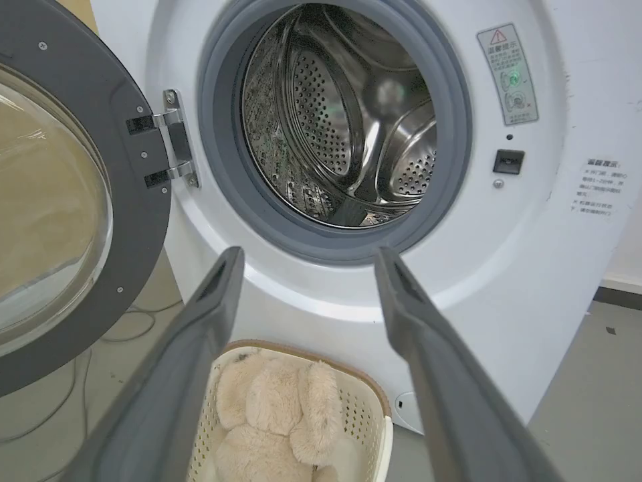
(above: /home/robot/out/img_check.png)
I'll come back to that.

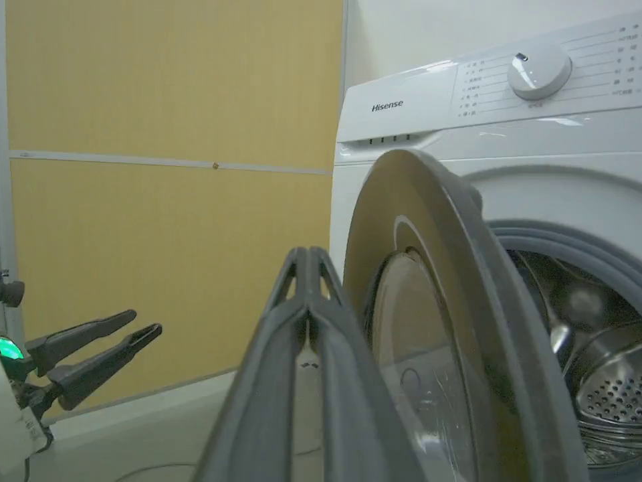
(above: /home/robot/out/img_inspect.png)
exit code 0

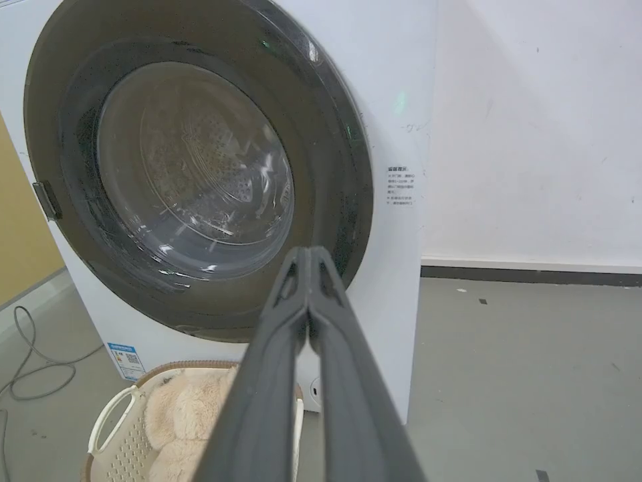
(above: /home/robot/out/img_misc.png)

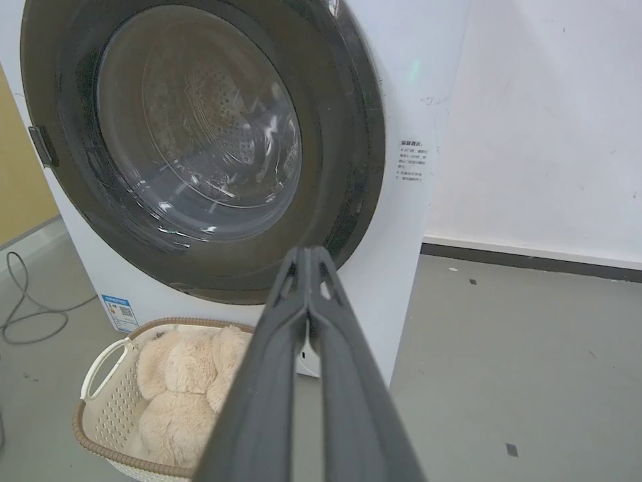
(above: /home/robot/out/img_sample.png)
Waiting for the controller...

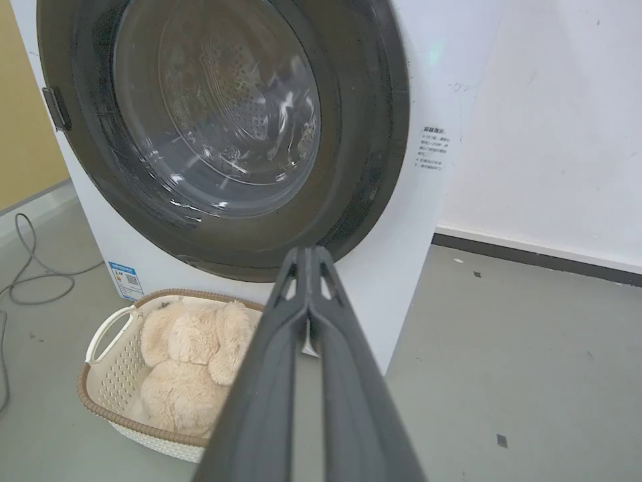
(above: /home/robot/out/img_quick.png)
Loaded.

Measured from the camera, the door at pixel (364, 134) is 338 millimetres away.
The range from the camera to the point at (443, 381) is 670 millimetres.
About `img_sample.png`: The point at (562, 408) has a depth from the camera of 637 millimetres.
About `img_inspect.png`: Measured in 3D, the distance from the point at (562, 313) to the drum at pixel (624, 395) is 94 millimetres.
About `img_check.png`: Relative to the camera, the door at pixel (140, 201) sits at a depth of 434 millimetres.
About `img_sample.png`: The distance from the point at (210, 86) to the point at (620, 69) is 831 millimetres.
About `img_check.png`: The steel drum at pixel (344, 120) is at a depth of 722 millimetres.
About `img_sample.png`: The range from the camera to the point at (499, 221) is 924 millimetres.
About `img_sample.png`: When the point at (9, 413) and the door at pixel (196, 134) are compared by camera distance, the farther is the point at (9, 413).
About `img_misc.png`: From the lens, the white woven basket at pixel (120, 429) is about 491 millimetres away.
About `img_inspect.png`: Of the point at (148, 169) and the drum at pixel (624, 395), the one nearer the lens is the drum at pixel (624, 395).
